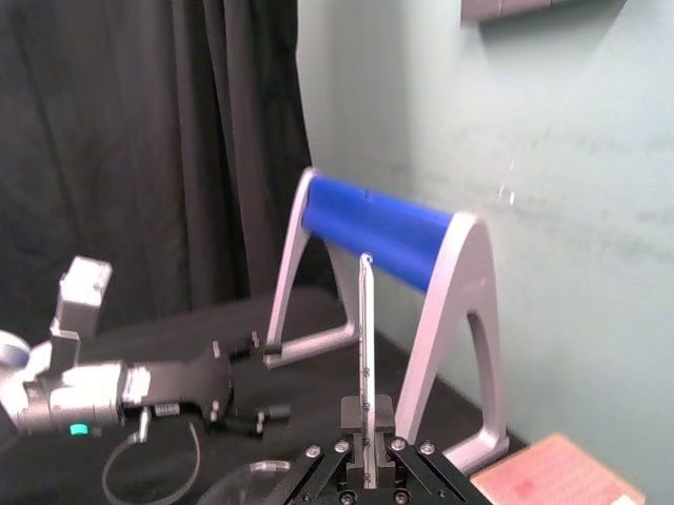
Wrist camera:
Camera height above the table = 0.358 m
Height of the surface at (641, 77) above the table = 0.383 m
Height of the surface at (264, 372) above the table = 0.000 m
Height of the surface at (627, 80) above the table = 0.381 m
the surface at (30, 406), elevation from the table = 0.131 m
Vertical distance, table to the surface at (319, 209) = 0.235 m
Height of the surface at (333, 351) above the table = 0.000 m
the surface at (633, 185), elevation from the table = 0.249 m
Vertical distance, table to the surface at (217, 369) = 0.120 m
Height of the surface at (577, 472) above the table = 0.052 m
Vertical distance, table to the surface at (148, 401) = 0.114 m
